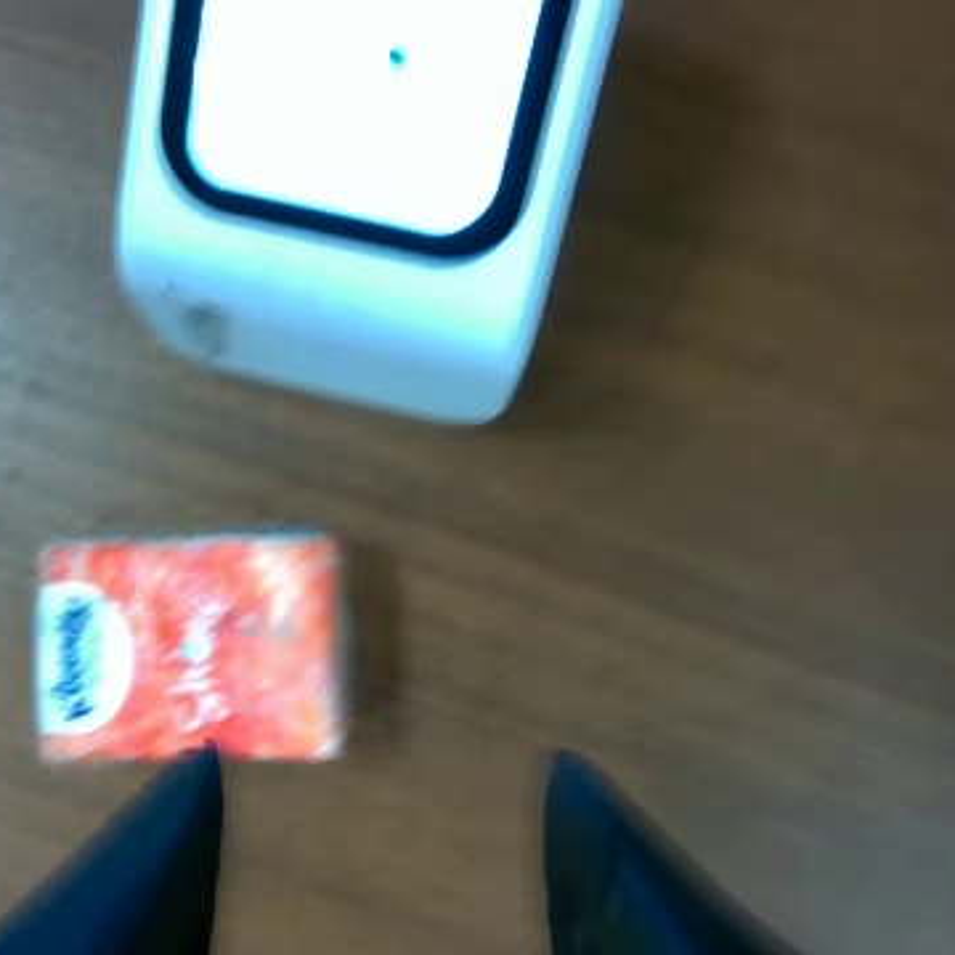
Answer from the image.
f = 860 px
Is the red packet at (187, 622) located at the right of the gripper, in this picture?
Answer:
No.
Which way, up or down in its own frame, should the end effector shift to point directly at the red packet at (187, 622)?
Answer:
Down.
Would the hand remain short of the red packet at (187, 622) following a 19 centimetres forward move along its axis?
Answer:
No.
